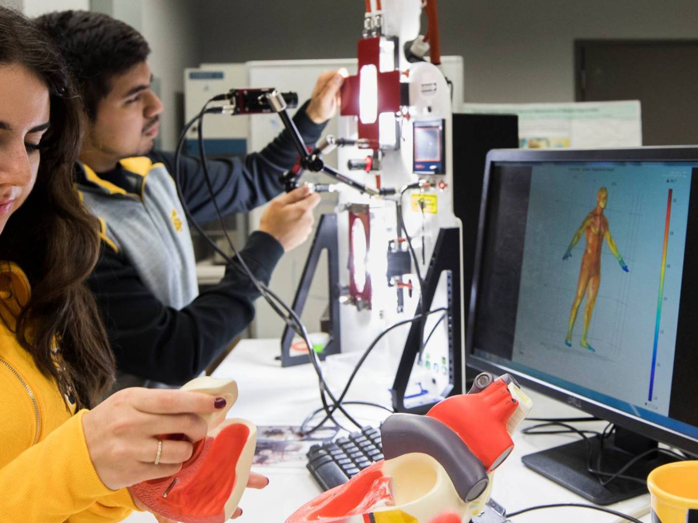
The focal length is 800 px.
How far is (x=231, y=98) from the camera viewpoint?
5.80 feet

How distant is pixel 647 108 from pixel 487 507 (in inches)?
190

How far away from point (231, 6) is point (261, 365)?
3.77 m

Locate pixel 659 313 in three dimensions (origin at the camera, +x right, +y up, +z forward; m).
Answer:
(0.39, -0.06, 1.02)

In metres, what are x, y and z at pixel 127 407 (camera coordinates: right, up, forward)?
(-0.20, -0.13, 0.73)

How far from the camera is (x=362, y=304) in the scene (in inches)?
68.6

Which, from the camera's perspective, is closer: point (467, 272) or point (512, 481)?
point (512, 481)

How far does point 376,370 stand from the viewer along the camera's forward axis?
1804mm

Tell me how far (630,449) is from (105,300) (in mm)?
963

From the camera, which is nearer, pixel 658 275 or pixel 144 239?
pixel 658 275

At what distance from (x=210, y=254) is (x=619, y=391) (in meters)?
3.46

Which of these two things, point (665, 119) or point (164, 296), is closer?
point (164, 296)

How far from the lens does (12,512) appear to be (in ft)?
2.44

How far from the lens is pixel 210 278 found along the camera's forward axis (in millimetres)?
3759

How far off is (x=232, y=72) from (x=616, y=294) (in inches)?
129

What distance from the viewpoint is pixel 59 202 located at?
3.72 ft

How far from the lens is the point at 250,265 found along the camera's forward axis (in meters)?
1.62

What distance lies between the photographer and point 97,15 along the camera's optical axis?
5.45 feet

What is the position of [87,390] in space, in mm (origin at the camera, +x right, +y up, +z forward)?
(-372, -181, 1163)

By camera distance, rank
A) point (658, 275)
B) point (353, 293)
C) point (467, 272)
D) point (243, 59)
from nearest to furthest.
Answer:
point (658, 275)
point (467, 272)
point (353, 293)
point (243, 59)

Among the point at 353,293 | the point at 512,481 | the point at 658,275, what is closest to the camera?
the point at 658,275

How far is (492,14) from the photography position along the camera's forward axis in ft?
17.0

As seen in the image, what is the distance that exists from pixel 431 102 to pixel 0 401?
0.93 metres
